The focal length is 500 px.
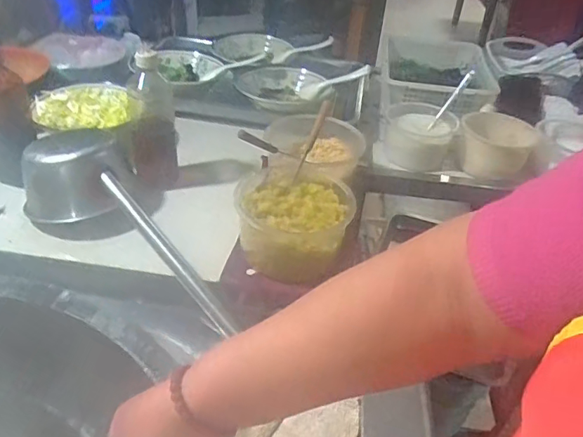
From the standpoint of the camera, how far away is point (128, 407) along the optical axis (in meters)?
0.390

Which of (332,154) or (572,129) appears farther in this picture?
(572,129)

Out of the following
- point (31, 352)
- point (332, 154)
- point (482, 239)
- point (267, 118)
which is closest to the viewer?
point (482, 239)

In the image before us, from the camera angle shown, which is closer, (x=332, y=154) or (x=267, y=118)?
(x=332, y=154)

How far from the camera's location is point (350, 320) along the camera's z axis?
34.1 centimetres

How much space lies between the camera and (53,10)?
172.7cm

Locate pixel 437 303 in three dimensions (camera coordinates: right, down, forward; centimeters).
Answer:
(9.2, 5.4, 31.7)

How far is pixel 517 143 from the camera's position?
2.877 ft

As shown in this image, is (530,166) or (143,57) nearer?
(143,57)

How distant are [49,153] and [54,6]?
1332mm

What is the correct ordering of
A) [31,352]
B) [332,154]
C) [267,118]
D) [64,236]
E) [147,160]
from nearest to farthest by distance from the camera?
[31,352] → [64,236] → [147,160] → [332,154] → [267,118]

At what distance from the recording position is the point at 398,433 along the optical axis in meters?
0.605

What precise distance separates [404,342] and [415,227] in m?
1.211

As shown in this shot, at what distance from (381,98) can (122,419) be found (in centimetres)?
88.3

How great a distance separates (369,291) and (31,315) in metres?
0.459

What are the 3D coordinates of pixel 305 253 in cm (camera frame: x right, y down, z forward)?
(1.8, 4.3, 61.5)

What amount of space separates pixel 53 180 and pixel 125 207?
0.103 metres

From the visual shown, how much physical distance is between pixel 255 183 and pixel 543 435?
515 mm

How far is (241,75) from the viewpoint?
106.3cm

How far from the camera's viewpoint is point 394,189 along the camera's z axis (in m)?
0.925

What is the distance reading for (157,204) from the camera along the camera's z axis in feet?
2.476

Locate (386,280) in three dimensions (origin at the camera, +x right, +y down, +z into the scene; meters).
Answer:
(0.064, 0.042, 0.337)

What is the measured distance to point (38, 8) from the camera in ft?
5.650
